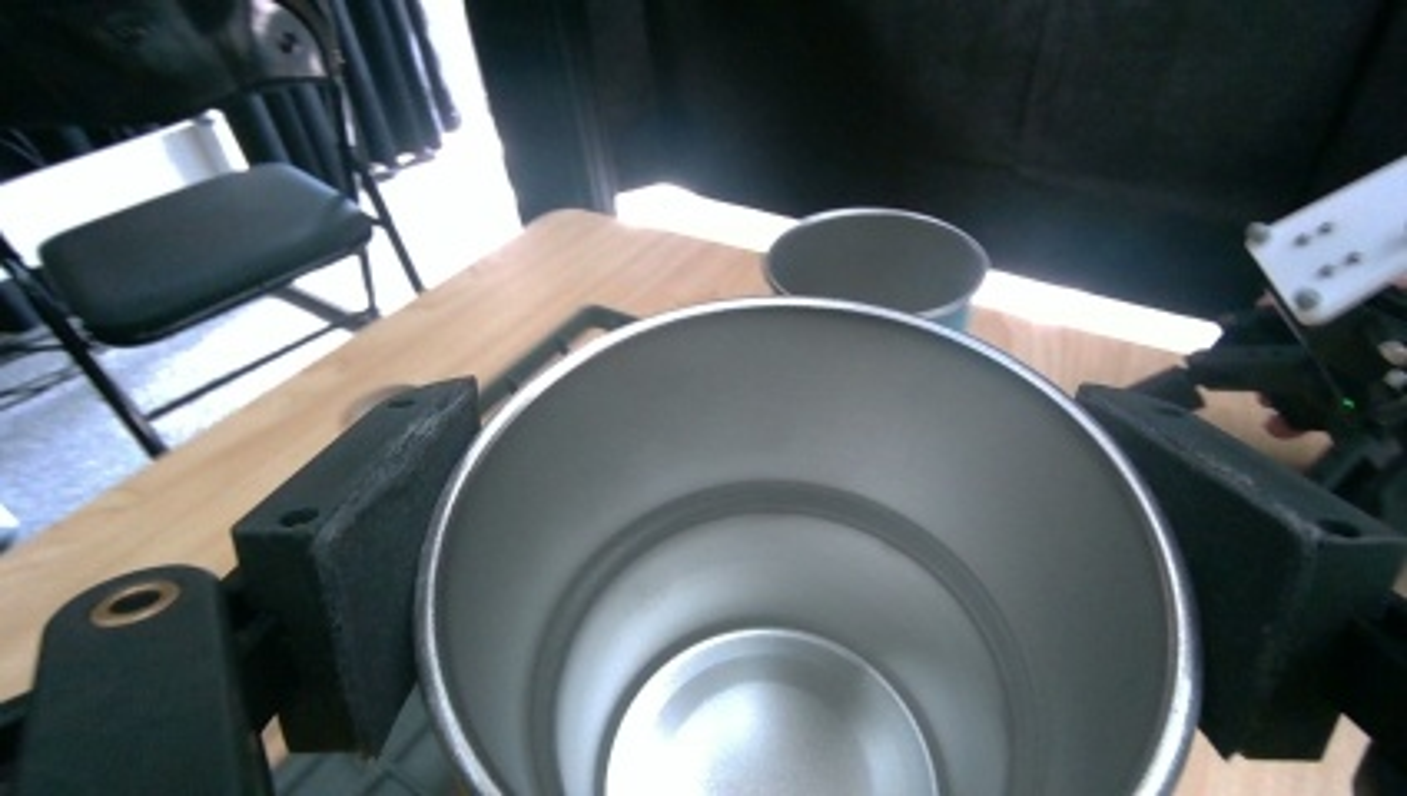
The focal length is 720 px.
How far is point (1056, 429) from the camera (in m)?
0.081
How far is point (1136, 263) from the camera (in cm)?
109.1
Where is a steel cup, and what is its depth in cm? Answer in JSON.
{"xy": [798, 562], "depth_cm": 10.9}
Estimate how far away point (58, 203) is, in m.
1.377
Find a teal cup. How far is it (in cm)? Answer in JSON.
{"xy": [874, 260], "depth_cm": 31.5}
